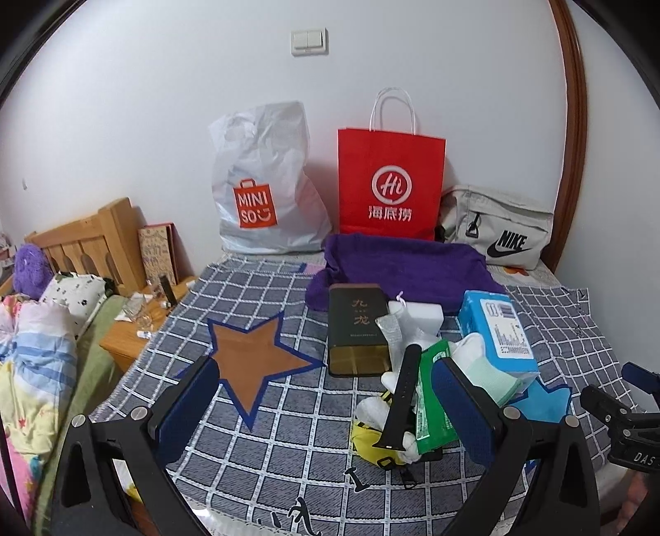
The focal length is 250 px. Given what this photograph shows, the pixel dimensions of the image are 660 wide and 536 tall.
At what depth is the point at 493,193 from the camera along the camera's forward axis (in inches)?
18.36

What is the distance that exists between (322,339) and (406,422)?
6.71 inches

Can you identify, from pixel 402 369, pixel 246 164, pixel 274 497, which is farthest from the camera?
pixel 246 164

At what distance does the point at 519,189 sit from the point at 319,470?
776 millimetres

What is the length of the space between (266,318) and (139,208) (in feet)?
2.288

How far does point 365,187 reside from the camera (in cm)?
49.6

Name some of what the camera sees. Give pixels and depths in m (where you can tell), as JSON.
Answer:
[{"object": "checked cloth", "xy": [289, 445], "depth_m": 0.226}, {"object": "dark tin", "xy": [358, 330], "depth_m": 0.287}, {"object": "brown star", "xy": [256, 355], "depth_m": 0.326}, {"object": "green packet", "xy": [433, 400]}, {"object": "black watch strap", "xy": [402, 396], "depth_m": 0.235}]

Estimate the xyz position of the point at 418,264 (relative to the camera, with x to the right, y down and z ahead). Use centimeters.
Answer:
(19.3, -4.5, 50.7)

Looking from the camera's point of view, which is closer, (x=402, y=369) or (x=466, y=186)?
(x=402, y=369)

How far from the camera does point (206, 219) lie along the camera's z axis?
687 millimetres

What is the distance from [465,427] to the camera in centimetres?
7.2

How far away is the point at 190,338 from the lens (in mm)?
337

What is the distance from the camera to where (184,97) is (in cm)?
47.0

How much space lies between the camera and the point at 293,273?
1.602ft

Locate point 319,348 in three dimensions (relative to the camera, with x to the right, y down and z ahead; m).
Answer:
(-0.010, 0.083, 0.335)

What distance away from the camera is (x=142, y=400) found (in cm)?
24.2

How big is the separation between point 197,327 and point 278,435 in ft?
0.707

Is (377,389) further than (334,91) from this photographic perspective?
No
